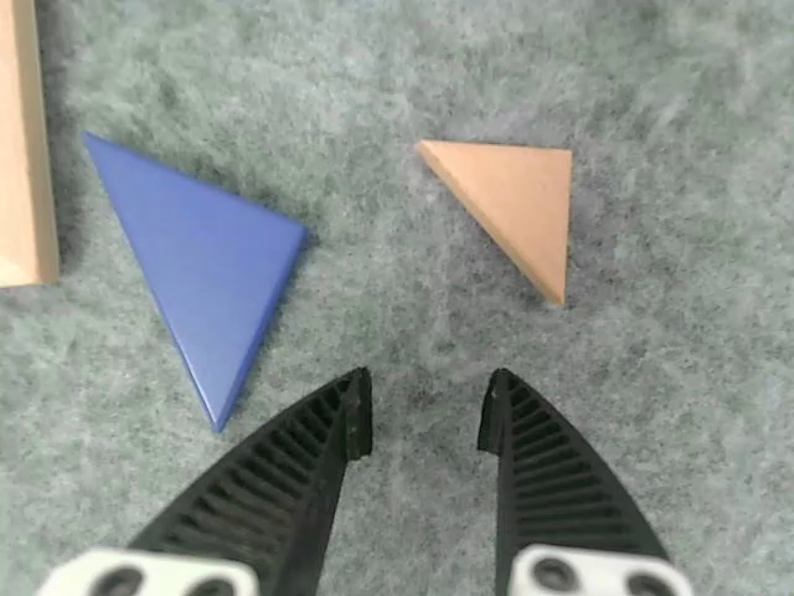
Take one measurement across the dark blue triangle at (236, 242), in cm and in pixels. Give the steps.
Physical span ≈ 3.1 cm
Endpoints: (148, 283), (288, 218)
Span in the image = √((288 − 148)² + (283 − 218)²) = 154 px
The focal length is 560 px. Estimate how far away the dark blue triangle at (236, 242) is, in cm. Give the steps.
Depth = focal length × physical span ÷ span in the image = 560 × 3.1 ÷ 154 = 11.3 cm
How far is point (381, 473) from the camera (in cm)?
13.1
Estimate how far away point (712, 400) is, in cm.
14.0
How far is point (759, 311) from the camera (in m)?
0.14
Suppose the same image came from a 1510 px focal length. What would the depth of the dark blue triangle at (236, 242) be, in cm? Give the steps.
Depth = focal length × physical span ÷ span in the image = 1510 × 3.1 ÷ 154 = 30.4 cm
